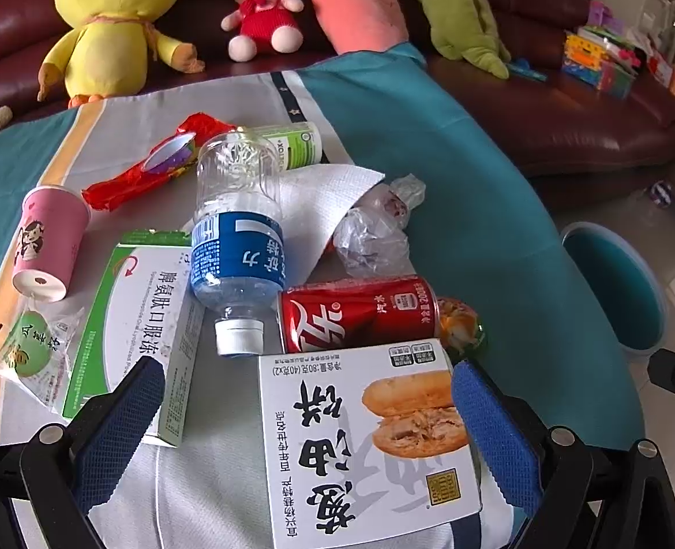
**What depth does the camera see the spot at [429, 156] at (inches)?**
Estimated at 16.0 in.

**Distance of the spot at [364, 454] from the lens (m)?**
Around 0.143 m.

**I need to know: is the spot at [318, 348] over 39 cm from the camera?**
No.

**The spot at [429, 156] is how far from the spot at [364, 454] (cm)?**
Close to 36.0 cm.

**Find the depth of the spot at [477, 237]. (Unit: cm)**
32.5 cm, roughly.

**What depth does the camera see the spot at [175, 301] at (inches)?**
Somewhere near 8.4 in.

